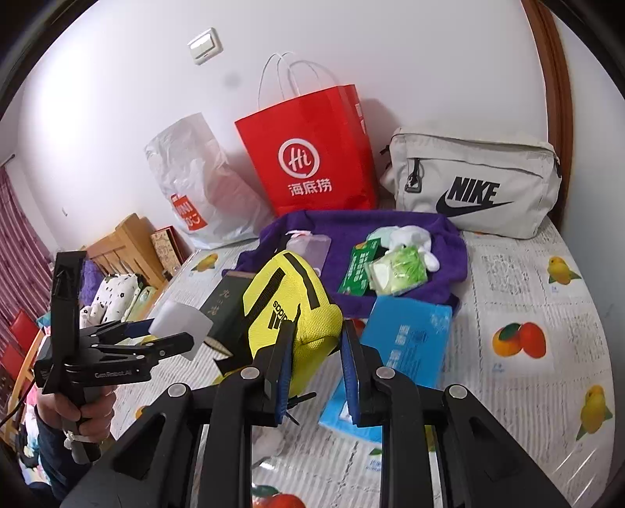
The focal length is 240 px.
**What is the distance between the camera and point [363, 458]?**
179 mm.

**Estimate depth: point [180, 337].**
189 mm.

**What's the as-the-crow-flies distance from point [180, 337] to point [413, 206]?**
405 mm.

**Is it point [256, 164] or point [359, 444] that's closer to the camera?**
Point [359, 444].

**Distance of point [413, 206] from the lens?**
401 mm.

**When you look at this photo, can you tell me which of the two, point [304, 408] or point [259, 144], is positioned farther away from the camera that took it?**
Point [259, 144].

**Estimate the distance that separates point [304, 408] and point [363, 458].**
91 mm.

